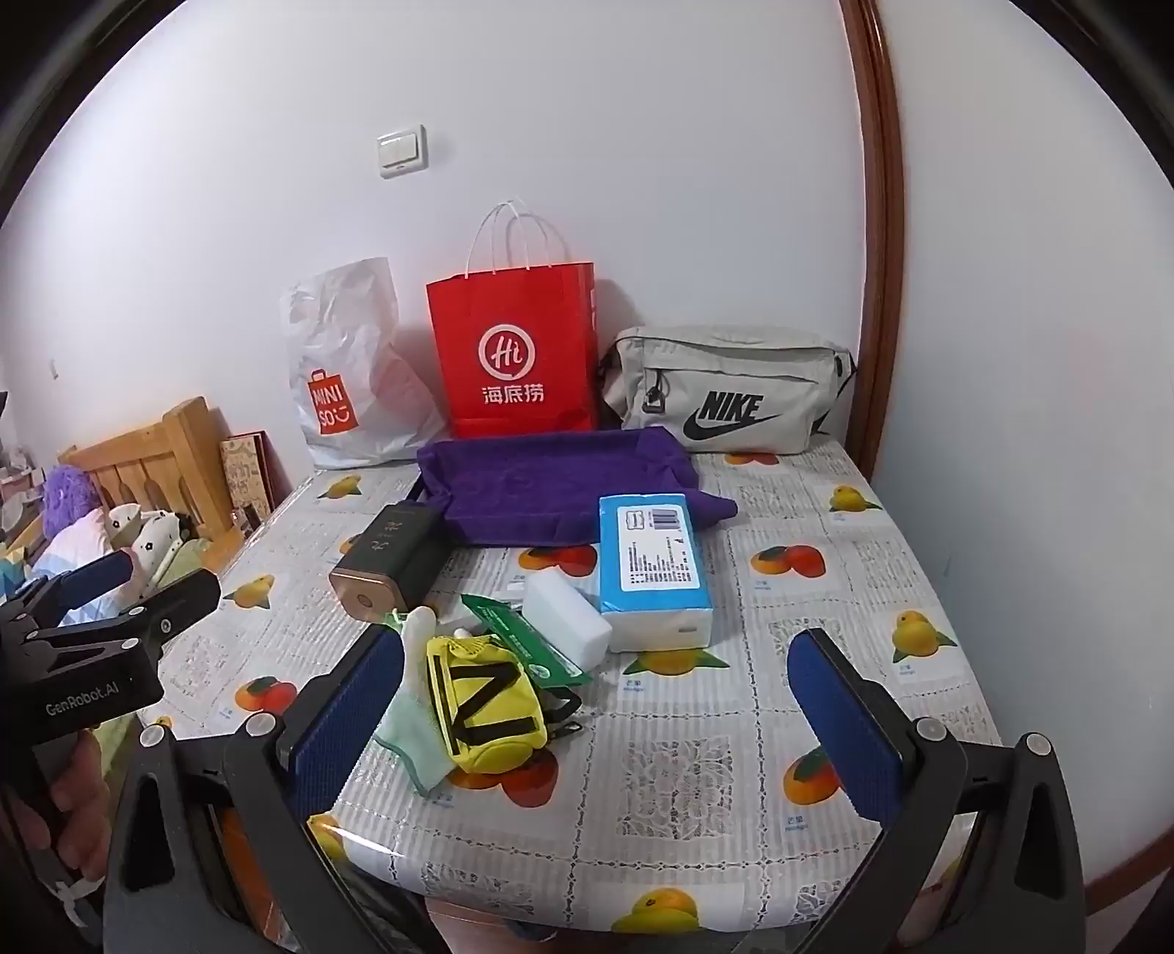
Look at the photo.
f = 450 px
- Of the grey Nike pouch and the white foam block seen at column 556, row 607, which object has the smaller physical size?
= white foam block
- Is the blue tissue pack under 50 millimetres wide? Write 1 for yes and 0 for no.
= 0
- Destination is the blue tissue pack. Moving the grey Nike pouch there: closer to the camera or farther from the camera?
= closer
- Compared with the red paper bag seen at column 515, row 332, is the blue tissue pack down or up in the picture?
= down
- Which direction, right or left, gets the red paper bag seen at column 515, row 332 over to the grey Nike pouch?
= right
